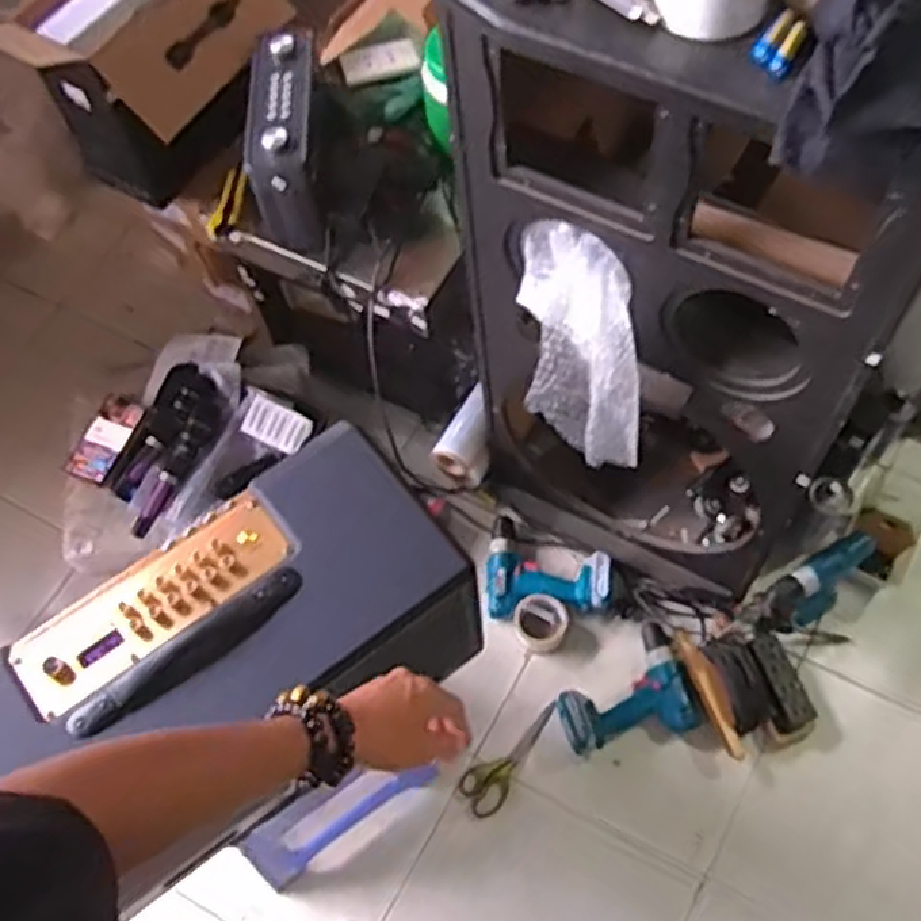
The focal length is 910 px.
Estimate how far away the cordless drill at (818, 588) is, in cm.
142.6
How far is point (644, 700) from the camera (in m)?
1.384
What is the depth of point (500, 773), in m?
1.448
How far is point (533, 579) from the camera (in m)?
1.502
